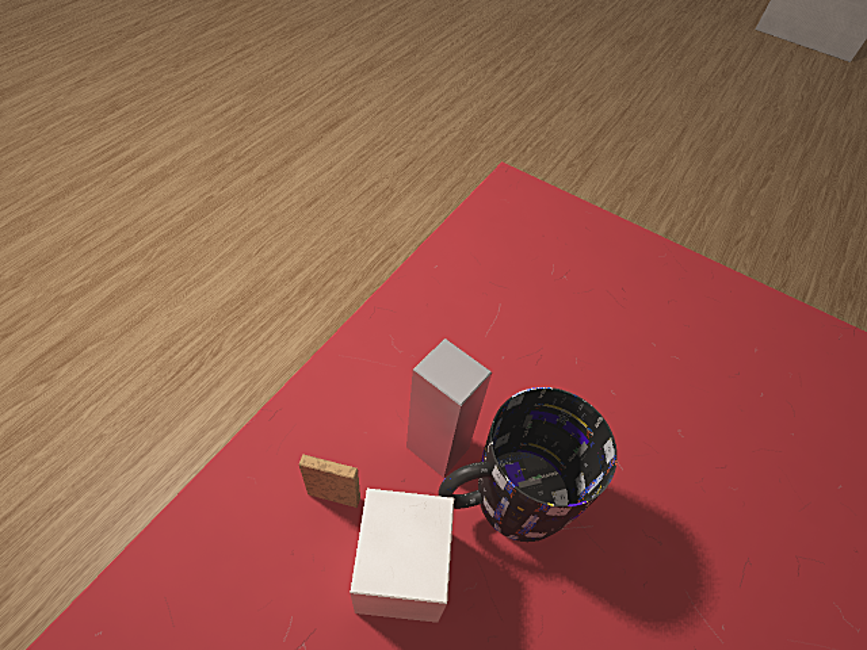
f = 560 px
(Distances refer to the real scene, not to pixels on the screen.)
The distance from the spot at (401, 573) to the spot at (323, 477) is 3.5 in.
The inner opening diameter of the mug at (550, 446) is 3.1 in.
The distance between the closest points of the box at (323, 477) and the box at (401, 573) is 0.5 in.
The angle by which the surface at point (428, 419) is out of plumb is 0 degrees.
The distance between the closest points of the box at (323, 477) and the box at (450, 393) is 2.1 in.
